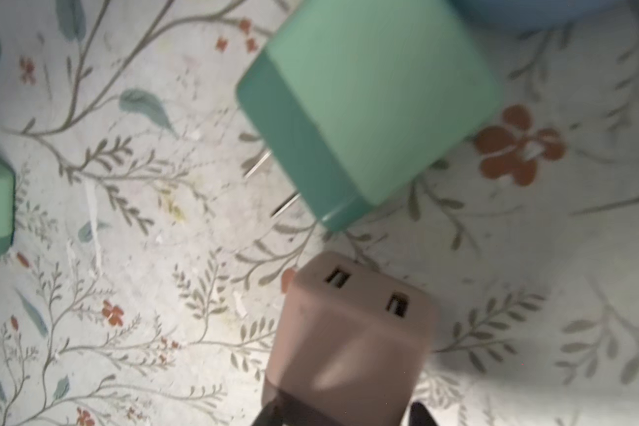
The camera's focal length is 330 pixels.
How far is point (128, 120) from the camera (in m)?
0.122
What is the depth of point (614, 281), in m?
0.083
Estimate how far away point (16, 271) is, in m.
0.177
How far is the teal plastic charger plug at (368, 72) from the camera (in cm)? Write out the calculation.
Real span ≈ 4.4 cm
Endpoints: (267, 146), (454, 11)
Span in pixels = √((454 − 267)² + (146 − 11)²) = 231 px
Depth = focal length × real span ÷ span in pixels = 330 × 4.4 ÷ 231 = 6.3 cm
